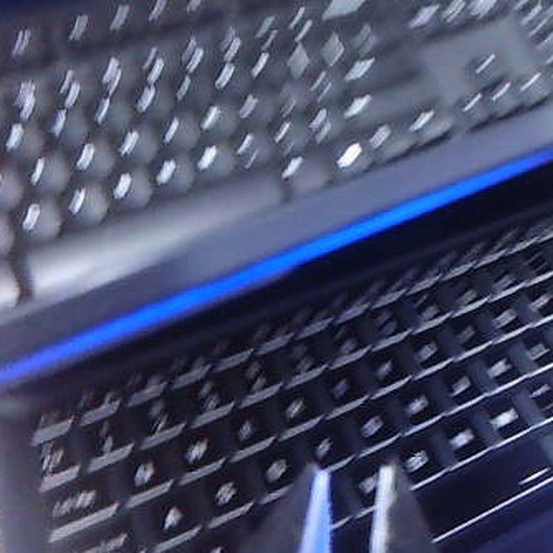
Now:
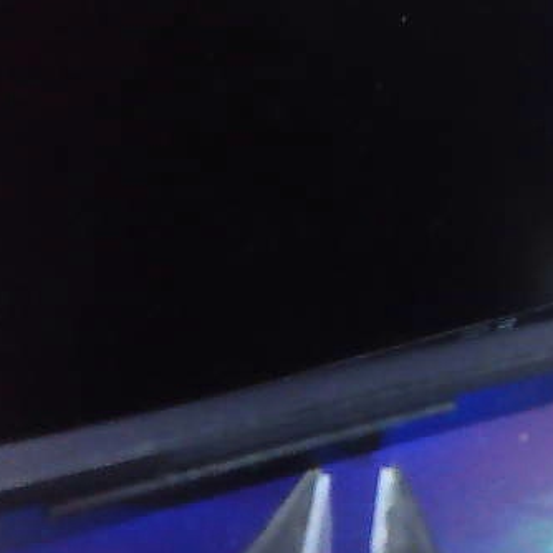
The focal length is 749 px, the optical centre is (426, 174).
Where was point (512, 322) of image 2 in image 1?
out of view
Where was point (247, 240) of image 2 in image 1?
out of view
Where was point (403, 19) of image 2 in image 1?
out of view
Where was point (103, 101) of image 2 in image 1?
out of view
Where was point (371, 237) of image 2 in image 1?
out of view
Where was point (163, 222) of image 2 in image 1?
out of view
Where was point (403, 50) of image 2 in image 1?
out of view
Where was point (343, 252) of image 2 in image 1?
out of view
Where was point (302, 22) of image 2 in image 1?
out of view
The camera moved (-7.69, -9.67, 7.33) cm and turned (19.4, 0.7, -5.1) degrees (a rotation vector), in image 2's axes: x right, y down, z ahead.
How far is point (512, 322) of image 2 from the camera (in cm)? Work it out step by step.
In image 1: out of view, so can't triangulate
Depth by eye ≈ 30.0 cm
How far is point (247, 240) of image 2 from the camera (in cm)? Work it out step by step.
In image 1: out of view, so can't triangulate
Depth by eye ≈ 21.8 cm
